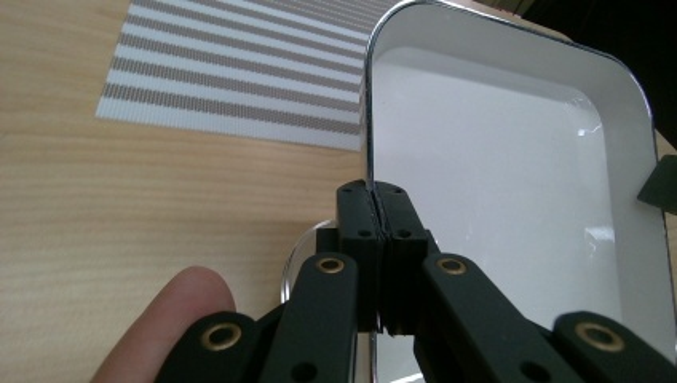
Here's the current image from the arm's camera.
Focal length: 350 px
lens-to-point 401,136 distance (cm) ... 15.6
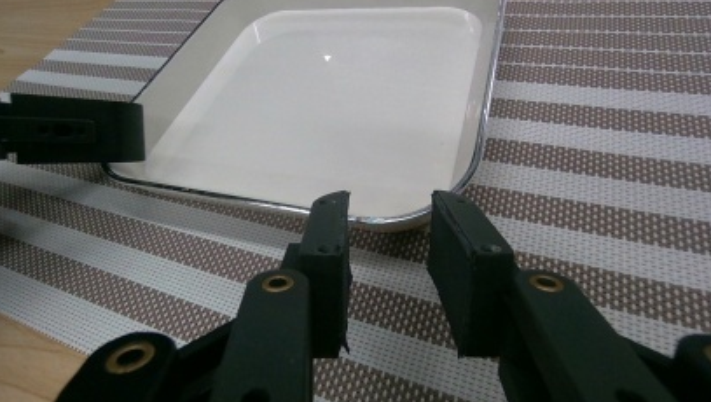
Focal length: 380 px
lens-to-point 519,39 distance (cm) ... 17.3
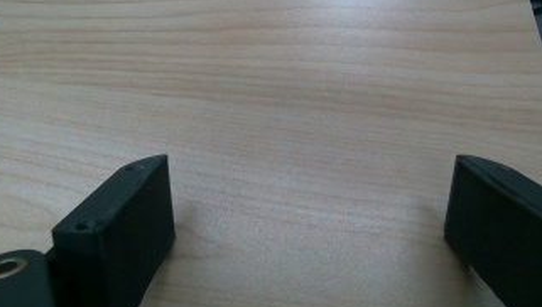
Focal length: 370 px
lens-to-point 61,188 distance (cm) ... 11.2
